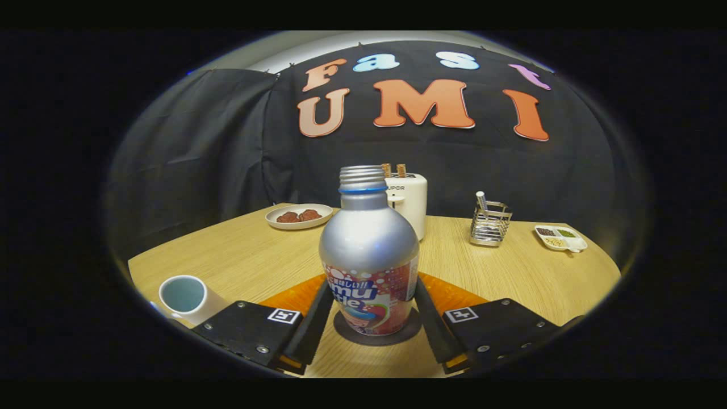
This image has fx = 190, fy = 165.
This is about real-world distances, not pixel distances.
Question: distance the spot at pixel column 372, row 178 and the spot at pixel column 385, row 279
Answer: Roughly 67 mm.

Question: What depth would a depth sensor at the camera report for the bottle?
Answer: Roughly 96 mm.

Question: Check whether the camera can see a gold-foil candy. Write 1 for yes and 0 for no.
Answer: 0

